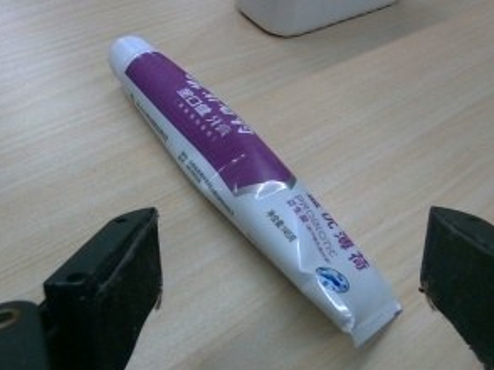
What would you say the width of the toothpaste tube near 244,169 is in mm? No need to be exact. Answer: around 33 mm
